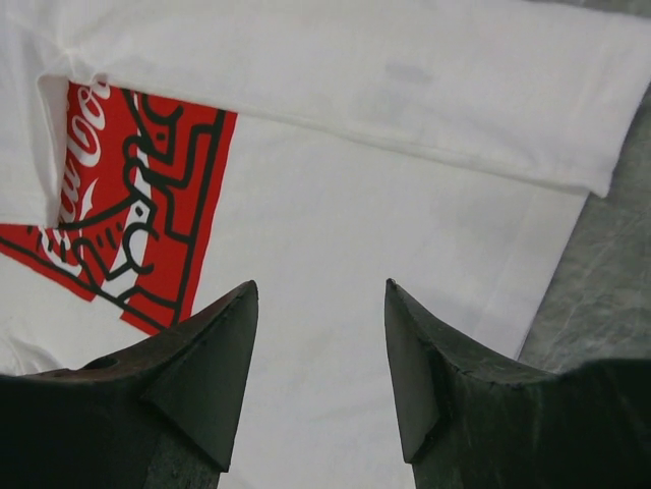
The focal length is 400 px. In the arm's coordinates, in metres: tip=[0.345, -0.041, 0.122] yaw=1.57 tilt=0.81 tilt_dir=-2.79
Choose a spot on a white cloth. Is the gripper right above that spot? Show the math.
White cloth: at (525, 91)
Going straight down, the gripper lands at: (387, 251)
Offset right in the picture ~ 0.075 m
Offset up in the picture ~ 0.089 m
Picture right, in the arm's axes = (cos(yaw), sin(yaw)) = (cos(1.57), sin(1.57)) = (0.001, 1.000)
Picture up, in the arm's axes = (-sin(yaw), cos(yaw)) = (-1.000, 0.001)
Move = offset right * picture right + offset up * picture up = 0.075 * (0.001, 1.000) + 0.089 * (-1.000, 0.001) = (-0.089, 0.075) m
Goal = tip + move = (0.345, -0.041) + (-0.089, 0.075) = (0.256, 0.034) m
Length of the move = sqrt((-0.089)**2 + 0.075**2) = 0.116 m
Lined up (within 0.02 m)? 0.116 >= 0.02, so no
